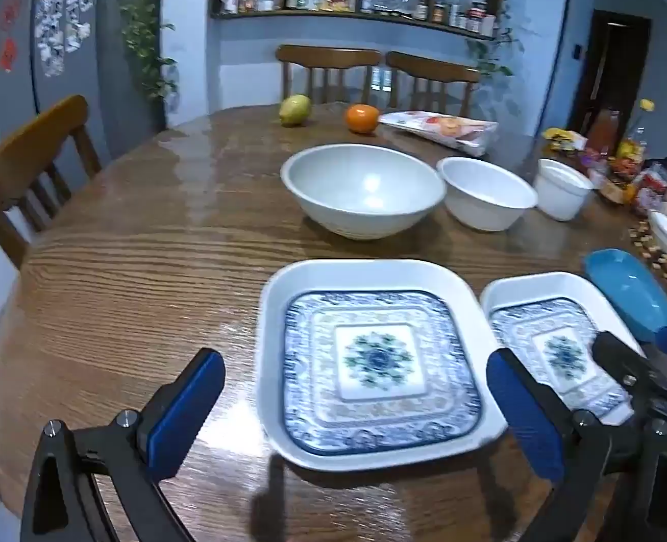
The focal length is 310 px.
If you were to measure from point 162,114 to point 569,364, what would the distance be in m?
1.541

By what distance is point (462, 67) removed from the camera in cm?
100.8

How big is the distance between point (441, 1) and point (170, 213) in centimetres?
129.5

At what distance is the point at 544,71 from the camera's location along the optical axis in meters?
1.075

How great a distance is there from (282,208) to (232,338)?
0.168 metres

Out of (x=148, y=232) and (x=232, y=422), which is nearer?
(x=232, y=422)

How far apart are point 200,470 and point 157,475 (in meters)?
0.107

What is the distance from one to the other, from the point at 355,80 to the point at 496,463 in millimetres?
1414

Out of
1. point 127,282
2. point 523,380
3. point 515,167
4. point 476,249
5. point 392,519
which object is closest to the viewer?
point 523,380

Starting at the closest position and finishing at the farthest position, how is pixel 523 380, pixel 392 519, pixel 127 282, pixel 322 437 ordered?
pixel 523 380
pixel 392 519
pixel 322 437
pixel 127 282

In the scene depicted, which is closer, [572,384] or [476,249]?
[572,384]

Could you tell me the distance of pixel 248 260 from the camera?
27.2 centimetres

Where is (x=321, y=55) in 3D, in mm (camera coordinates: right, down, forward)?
(-62, -826, 999)

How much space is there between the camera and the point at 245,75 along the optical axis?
1193 millimetres

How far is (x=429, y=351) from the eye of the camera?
7.96 inches

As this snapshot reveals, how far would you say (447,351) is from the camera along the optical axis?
0.660 ft

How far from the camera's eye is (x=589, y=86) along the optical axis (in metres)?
2.011

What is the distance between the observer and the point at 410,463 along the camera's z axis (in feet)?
0.478

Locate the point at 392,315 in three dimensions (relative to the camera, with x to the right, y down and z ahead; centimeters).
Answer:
(4.3, 3.3, 22.6)

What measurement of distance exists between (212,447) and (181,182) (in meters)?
0.356

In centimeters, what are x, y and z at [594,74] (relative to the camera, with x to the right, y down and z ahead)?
(267.7, -205.8, 190.2)

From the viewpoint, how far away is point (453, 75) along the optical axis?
3.415 ft

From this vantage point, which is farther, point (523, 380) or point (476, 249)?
point (476, 249)
